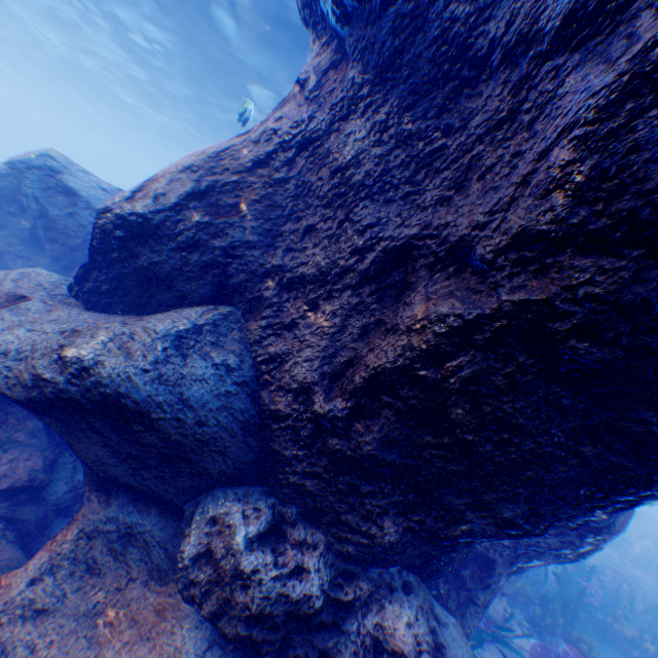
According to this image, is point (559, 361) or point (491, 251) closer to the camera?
point (559, 361)

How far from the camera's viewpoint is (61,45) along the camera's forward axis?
22375 mm

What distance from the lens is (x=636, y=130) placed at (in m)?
1.61

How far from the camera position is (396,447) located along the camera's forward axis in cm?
288

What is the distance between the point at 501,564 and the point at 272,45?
55.0 ft

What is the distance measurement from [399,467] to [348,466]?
0.48m

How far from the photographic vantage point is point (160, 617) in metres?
3.26

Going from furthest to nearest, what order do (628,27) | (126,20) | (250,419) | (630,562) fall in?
(126,20) > (630,562) > (250,419) > (628,27)

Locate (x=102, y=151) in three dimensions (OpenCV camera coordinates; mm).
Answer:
(-48880, -38240, 70938)

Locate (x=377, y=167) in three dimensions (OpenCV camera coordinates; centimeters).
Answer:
(49, -163, 331)

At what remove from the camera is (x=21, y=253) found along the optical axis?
26.1 feet

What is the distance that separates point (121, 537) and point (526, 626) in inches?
366

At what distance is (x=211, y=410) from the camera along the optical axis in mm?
3320

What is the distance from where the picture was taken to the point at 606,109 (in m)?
1.68

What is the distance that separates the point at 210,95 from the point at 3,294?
2000 centimetres

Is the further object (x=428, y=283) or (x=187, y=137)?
(x=187, y=137)

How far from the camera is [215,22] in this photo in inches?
499

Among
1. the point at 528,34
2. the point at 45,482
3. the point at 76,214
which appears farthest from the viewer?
the point at 76,214

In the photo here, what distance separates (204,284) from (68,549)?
317 cm

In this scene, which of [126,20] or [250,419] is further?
[126,20]

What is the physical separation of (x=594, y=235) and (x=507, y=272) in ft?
1.60

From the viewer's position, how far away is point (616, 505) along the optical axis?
2357 mm

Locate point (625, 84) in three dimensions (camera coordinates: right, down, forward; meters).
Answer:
(1.47, -1.21, 1.63)
